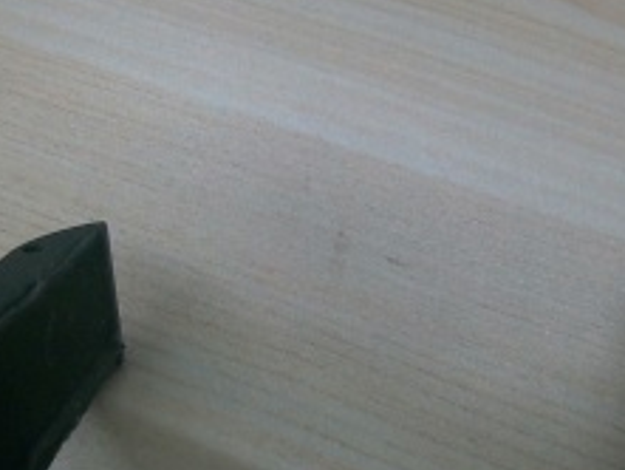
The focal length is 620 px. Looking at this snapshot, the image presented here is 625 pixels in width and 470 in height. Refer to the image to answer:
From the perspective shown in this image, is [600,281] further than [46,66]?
No

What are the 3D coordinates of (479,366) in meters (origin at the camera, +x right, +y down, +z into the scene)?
(0.026, 0.021, 0.096)

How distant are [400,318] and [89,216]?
0.06 meters

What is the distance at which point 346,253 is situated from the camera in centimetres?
10.6

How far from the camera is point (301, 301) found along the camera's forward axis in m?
0.10

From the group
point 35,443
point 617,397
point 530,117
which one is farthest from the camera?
point 530,117

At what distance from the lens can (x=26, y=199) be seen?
11.3 centimetres

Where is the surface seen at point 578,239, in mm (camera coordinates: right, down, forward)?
(46, 1, 104)

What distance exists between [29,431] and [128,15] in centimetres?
9.2

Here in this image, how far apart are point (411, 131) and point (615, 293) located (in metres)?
0.05

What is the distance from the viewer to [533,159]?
4.40 inches

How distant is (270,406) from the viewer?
0.10m

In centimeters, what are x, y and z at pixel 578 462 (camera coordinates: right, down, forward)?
(3.9, 3.3, 8.9)

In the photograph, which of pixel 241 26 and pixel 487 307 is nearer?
pixel 487 307

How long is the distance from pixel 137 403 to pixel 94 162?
4.5 centimetres

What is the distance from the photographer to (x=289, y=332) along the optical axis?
3.98 inches

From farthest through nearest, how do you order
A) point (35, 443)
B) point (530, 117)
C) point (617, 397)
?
1. point (530, 117)
2. point (617, 397)
3. point (35, 443)

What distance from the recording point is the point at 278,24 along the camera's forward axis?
0.13 meters

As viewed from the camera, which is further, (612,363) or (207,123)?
(207,123)

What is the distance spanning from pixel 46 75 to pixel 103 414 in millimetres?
69

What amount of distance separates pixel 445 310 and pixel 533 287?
0.61 inches

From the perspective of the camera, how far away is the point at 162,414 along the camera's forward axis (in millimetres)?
97

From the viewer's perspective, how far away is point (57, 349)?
0.07 m
